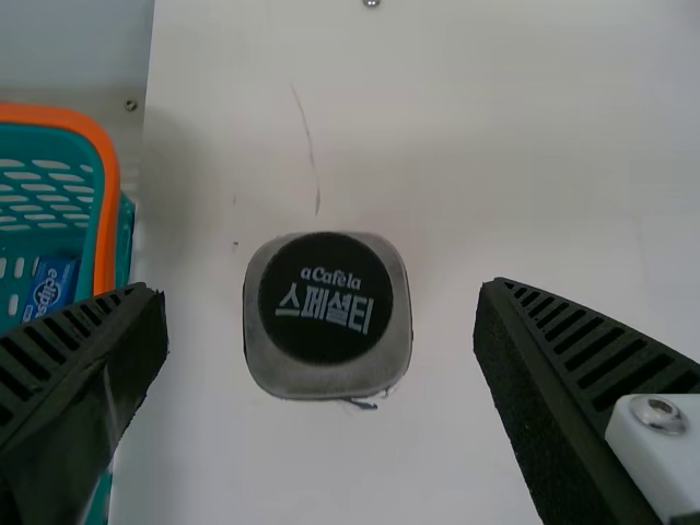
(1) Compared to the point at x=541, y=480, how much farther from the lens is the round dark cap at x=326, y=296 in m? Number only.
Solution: 0.042
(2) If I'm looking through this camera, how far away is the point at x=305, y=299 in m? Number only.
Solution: 0.119
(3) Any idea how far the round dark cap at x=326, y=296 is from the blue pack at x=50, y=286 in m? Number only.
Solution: 0.386
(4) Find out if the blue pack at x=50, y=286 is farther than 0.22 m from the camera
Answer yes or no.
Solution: yes
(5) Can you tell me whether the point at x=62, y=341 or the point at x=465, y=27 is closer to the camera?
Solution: point at x=62, y=341
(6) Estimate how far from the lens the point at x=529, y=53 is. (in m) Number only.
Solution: 0.333
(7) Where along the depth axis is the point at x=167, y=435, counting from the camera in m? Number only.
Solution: 0.265
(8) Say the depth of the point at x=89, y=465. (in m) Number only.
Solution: 0.078
